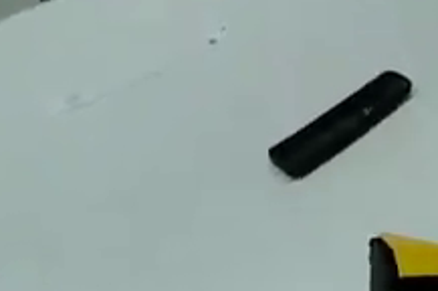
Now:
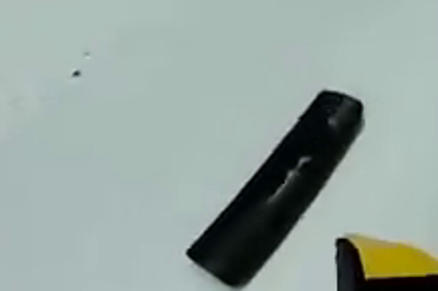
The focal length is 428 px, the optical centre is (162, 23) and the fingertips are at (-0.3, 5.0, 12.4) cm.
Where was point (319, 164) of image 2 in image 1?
[373, 115]
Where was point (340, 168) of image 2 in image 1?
[386, 121]
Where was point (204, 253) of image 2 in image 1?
[281, 154]
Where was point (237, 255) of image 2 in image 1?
[303, 160]
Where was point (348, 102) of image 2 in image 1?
[403, 81]
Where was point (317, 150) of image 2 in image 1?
[373, 105]
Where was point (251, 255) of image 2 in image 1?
[313, 160]
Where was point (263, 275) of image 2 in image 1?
[318, 174]
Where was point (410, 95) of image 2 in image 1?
out of view
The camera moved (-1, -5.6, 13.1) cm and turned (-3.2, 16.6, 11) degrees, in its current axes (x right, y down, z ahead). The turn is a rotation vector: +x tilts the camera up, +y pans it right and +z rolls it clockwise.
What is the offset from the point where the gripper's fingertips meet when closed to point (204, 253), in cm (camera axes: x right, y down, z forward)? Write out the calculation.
Same point in image 1: (281, 154)
Lens distortion: too large to triangulate
Depth by eye ≈ 22.3 cm
Right of the camera ≈ 2.5 cm
Down from the camera ≈ 13.4 cm
Offset = (right, down, depth) - fingertips = (2.5, 13.4, 22.3) - (-0.3, 5.0, 12.4) = (2.8, 8.4, 9.9) cm
Between the fingers? no
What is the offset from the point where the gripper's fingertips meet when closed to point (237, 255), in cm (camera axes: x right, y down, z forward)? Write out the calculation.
Same point in image 1: (303, 160)
Lens distortion: too large to triangulate
Depth by eye ≈ 21.7 cm
Right of the camera ≈ 4.3 cm
Down from the camera ≈ 13.3 cm
Offset = (right, down, depth) - fingertips = (4.3, 13.3, 21.7) - (-0.3, 5.0, 12.4) = (4.6, 8.3, 9.3) cm
Between the fingers? no
